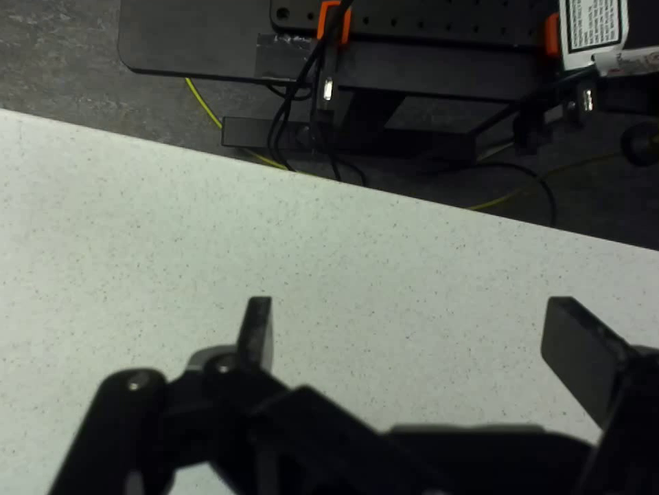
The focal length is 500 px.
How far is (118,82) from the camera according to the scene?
1.27m

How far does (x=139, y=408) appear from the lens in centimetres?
9.8

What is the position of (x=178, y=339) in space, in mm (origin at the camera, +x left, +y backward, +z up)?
(124, -408, -76)

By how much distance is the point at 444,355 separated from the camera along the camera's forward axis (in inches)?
16.34

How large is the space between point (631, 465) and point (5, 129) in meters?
0.46

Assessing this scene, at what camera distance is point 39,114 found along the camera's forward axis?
49.35 inches

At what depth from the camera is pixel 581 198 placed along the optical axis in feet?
4.32

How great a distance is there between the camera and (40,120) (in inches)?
15.77

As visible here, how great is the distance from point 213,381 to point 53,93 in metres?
1.40

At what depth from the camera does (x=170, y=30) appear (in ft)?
1.53

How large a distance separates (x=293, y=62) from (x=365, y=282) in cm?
21.8

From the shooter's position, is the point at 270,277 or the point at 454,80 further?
the point at 454,80

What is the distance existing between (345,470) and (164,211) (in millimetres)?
363

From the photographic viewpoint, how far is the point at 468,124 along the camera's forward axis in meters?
1.29

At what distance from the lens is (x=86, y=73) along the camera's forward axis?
4.136 feet

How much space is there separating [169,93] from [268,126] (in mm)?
279

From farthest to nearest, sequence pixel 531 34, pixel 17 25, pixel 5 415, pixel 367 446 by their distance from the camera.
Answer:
pixel 17 25, pixel 531 34, pixel 5 415, pixel 367 446

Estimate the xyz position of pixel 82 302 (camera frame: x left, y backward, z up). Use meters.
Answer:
(0.202, -0.404, -0.045)

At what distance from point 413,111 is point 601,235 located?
575 millimetres

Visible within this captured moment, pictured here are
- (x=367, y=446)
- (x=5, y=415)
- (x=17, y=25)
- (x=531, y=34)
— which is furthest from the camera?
(x=17, y=25)

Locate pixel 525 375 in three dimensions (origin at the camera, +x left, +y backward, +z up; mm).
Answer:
(-158, -416, -104)

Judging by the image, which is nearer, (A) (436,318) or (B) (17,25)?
(A) (436,318)
